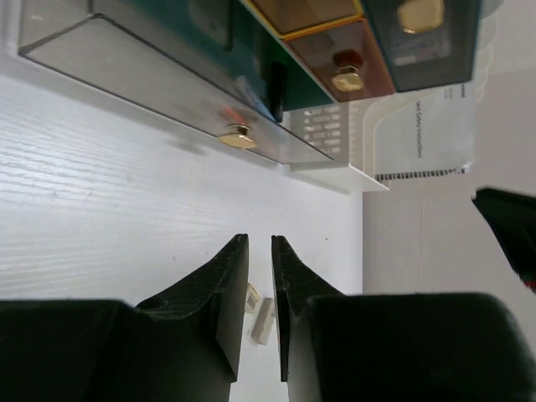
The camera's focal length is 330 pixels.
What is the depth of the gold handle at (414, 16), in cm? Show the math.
Physical span ~ 3.1 cm
Edge pixels: (398, 16), (443, 16)
Apparent span = 443 - 398 = 45 px
Distance = focal length * physical span / apparent span = 330 * 3.1 / 45 = 22.7 cm
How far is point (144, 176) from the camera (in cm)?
25.9
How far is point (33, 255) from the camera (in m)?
0.19
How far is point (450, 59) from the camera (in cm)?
31.3
